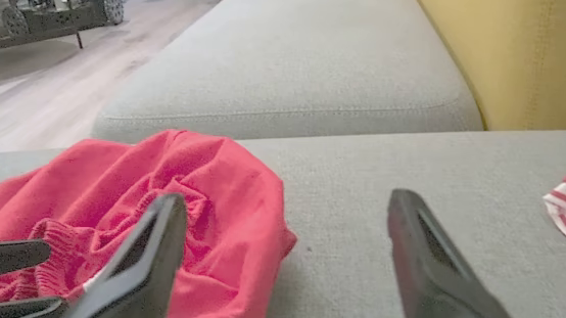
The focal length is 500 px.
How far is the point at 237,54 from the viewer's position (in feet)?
2.697

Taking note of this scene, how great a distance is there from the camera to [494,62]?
66.1 centimetres

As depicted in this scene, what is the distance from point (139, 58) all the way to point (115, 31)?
0.730 metres

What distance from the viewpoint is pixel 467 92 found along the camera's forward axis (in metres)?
0.714

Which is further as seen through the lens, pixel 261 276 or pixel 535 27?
pixel 535 27

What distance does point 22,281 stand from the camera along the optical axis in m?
0.259

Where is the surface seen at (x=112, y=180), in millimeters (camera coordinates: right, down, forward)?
(-109, 14, 326)

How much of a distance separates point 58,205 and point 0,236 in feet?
0.128

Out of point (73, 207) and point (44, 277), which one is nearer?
point (44, 277)

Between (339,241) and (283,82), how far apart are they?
42.0cm

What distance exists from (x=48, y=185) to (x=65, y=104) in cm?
163.6

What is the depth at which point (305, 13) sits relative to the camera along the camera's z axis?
1024 millimetres

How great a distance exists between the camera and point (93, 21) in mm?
2921

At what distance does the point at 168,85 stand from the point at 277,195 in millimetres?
540

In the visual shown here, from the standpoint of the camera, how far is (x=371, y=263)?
1.020 ft

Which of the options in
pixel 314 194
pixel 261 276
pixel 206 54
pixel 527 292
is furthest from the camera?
pixel 206 54

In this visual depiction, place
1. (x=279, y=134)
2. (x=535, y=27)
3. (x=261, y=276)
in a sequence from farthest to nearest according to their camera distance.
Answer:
(x=279, y=134) > (x=535, y=27) > (x=261, y=276)

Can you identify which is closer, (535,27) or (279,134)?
(535,27)

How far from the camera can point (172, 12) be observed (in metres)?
3.274

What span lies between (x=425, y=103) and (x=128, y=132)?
0.410 m

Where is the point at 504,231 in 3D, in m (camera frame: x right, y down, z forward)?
(0.140, 0.046, 0.327)

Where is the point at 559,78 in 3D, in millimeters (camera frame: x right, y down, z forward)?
(314, -92, 575)

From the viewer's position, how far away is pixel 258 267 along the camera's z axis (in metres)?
0.242
